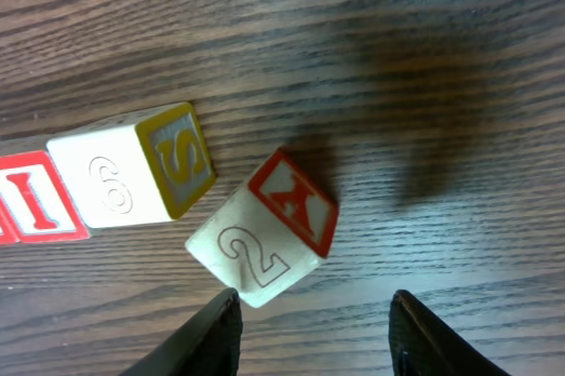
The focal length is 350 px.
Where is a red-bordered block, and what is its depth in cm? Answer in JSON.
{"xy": [22, 180], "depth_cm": 10.3}
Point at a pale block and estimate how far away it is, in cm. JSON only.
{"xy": [133, 160], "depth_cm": 9.3}
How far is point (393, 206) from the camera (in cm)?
11.5
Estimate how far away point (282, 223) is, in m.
0.094
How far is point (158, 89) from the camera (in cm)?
11.6
